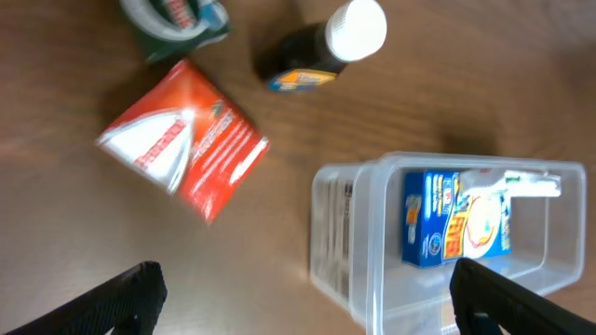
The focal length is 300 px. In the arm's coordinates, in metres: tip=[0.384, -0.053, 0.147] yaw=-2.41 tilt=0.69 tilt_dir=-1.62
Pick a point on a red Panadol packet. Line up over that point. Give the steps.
Red Panadol packet: pixel (182, 138)
Going straight down, the gripper lands at: (206, 220)
Gap right in the picture ~ -0.016 m
Gap up in the picture ~ 0.054 m
Picture right, in the arm's axes = (cos(yaw), sin(yaw)) = (cos(-2.41), sin(-2.41)) = (-0.744, -0.668)
Picture up, in the arm's axes = (-sin(yaw), cos(yaw)) = (0.668, -0.744)
Move = gap right * picture right + gap up * picture up = -0.016 * (-0.744, -0.668) + 0.054 * (0.668, -0.744) = (0.048, -0.029) m
Goal = tip + move = (0.384, -0.053) + (0.048, -0.029) = (0.432, -0.082) m
Distance to move = sqrt(0.048**2 + (-0.029)**2) = 0.056 m
Lined up before moving (within 0.02 m)? 0.056 >= 0.02, so no
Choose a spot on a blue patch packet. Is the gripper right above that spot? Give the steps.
Blue patch packet: pixel (456, 228)
Going straight down, the gripper lands at: (206, 220)
Gap right in the picture ~ 0.270 m
Gap up in the picture ~ -0.029 m
Picture right, in the arm's axes = (cos(yaw), sin(yaw)) = (cos(-2.41), sin(-2.41)) = (-0.744, -0.668)
Picture up, in the arm's axes = (-sin(yaw), cos(yaw)) = (0.668, -0.744)
Move = gap right * picture right + gap up * picture up = 0.270 * (-0.744, -0.668) + (-0.029) * (0.668, -0.744) = (-0.220, -0.159) m
Goal = tip + move = (0.384, -0.053) + (-0.220, -0.159) = (0.164, -0.212) m
Distance to move = sqrt((-0.220)**2 + (-0.159)**2) = 0.271 m
Lined up (within 0.02 m)? 0.271 >= 0.02, so no
